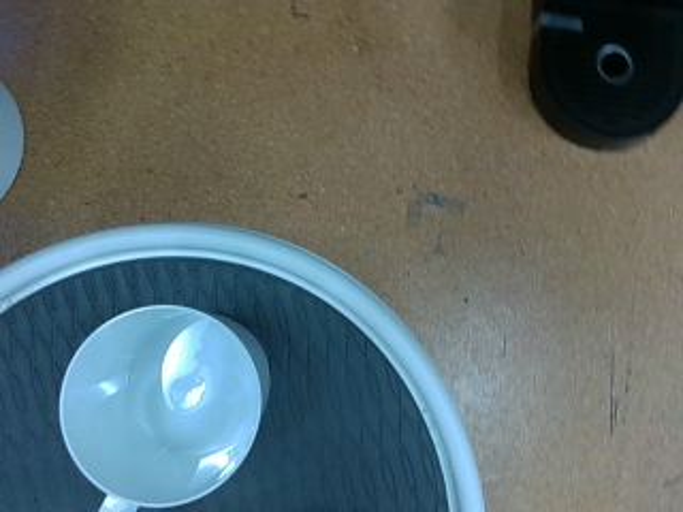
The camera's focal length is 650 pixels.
What's the distance from my viewpoint to the cup at (x=163, y=414), in inches? Number only. Answer: 12.2
What's the distance from my viewpoint to the keurig machine at (x=609, y=69), in inches? Number only. Answer: 20.1
What's the distance from my viewpoint to the spot at pixel (x=329, y=229), in inches? Number only. Answer: 20.0
What's the distance from my viewpoint to the spot at pixel (x=56, y=442), in inches? Number only. Answer: 12.4
What's the distance from my viewpoint to the spot at pixel (x=400, y=201), in inches? Number only. Answer: 20.3
